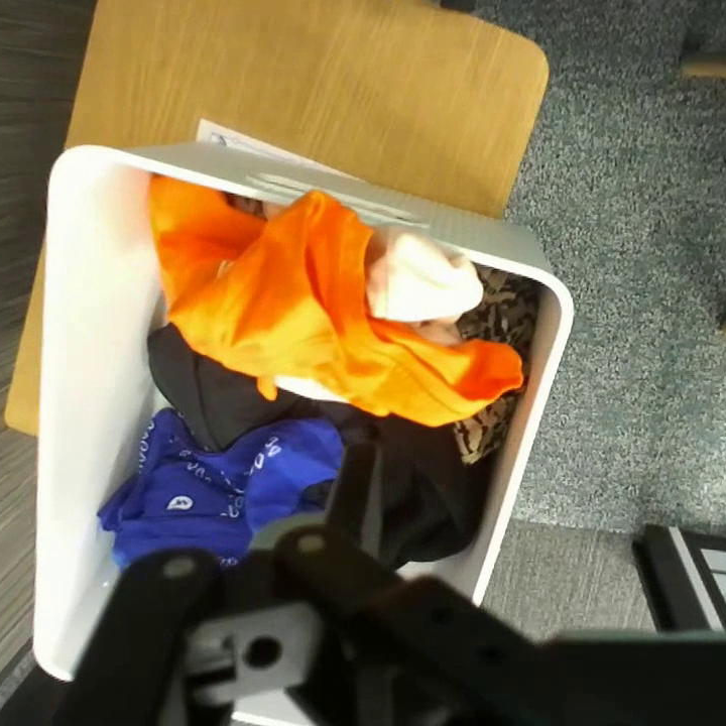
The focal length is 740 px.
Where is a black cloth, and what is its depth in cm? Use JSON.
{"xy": [416, 494], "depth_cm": 50.0}
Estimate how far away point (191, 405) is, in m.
0.532
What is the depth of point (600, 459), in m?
1.330
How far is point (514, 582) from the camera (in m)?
1.418
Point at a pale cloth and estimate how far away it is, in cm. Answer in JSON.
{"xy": [422, 283], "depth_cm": 36.5}
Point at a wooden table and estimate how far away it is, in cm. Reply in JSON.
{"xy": [338, 92], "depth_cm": 52.0}
